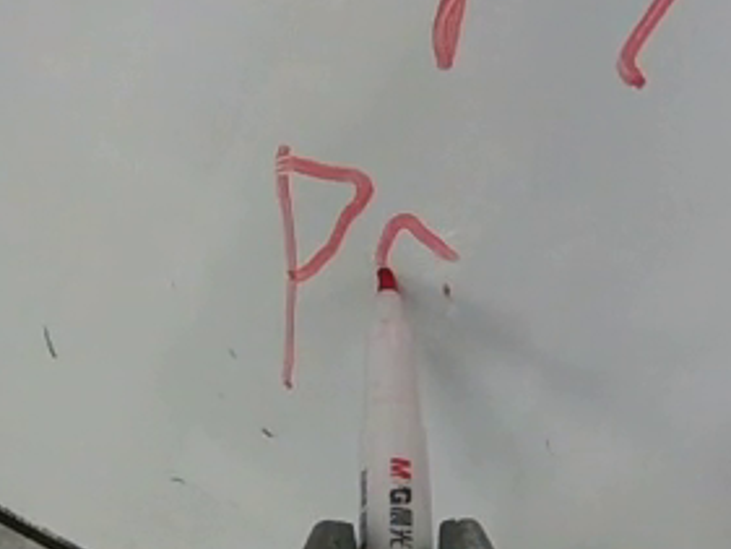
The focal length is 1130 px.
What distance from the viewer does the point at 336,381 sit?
206 mm

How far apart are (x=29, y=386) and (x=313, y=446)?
65 millimetres

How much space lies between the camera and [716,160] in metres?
0.16

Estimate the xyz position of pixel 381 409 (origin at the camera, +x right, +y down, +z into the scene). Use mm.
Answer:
(2, 20, 163)

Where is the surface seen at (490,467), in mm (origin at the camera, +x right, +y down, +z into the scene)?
(23, 35, 201)

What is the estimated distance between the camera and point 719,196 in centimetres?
16.1

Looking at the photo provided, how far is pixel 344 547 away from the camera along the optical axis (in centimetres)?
12.9

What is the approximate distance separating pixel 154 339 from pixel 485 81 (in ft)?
0.28

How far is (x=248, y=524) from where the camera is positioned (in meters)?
0.23

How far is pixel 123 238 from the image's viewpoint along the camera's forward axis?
0.687ft

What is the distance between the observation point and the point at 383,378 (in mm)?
168

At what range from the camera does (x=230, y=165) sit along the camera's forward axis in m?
0.19

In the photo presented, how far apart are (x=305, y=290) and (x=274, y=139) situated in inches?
1.08

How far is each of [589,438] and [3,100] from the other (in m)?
0.12

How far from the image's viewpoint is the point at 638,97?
0.524ft

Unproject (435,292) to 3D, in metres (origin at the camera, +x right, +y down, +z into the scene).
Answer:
(0.012, 0.003, 0.188)
